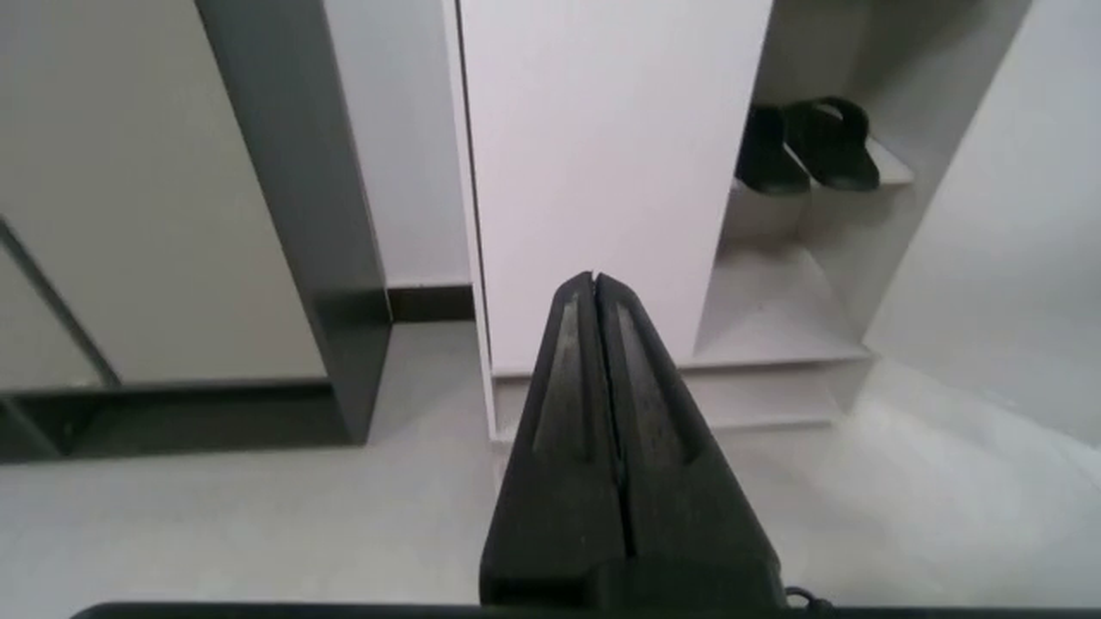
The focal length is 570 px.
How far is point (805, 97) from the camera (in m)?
0.674
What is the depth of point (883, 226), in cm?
59.6
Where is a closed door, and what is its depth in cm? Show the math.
Pixel: (613, 155)
Endpoints: (479, 187), (730, 187)
Apparent size = 730 - 479 = 251 px
True size: about 21.4 cm
Depth = focal length * true size / apparent size = 570 * 21.4 / 251 = 48.6 cm
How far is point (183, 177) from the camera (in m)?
0.446
